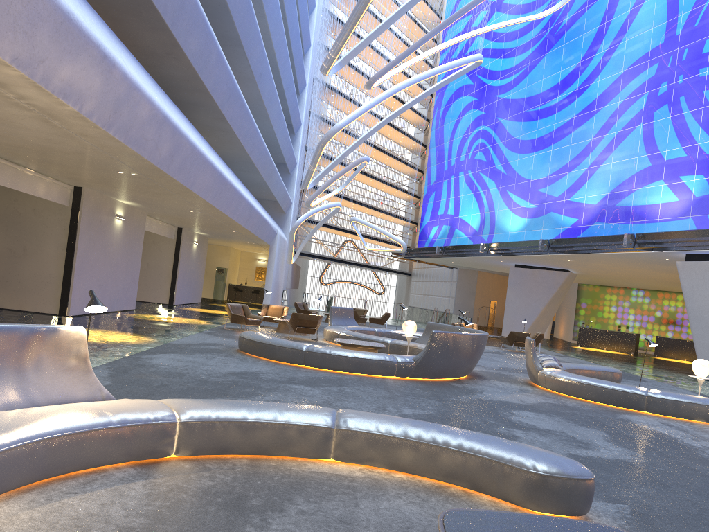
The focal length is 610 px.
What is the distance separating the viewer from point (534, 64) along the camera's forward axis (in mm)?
31495

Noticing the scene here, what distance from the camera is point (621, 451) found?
7.41 m

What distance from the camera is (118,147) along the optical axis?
33.5ft

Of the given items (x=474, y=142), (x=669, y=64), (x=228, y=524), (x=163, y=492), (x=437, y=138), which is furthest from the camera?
(x=437, y=138)

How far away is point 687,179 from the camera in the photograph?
855 inches

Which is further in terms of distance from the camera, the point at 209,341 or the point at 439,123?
the point at 439,123

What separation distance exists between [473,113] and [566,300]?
1380 cm

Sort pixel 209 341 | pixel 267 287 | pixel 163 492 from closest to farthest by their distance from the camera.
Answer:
pixel 163 492, pixel 209 341, pixel 267 287

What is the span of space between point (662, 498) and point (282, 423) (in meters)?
3.53

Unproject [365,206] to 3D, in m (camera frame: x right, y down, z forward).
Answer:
(0.92, -6.93, 52.60)

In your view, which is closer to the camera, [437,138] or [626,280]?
[626,280]

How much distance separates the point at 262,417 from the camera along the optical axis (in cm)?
532

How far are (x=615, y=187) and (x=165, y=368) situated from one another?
21234mm

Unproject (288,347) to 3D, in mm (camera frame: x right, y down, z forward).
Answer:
(-1259, 1150, 11688)

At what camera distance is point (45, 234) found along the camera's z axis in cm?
1617

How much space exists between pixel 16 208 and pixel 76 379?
13.2 meters

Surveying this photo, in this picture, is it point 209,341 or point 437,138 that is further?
point 437,138

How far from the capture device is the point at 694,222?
21.2 m

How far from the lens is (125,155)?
35.5 ft

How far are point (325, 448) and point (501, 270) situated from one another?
35.5 metres

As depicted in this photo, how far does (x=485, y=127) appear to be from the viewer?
1398 inches

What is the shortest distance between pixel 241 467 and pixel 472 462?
6.23 feet

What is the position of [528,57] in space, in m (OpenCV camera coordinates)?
(9.11, -11.99, 32.11)
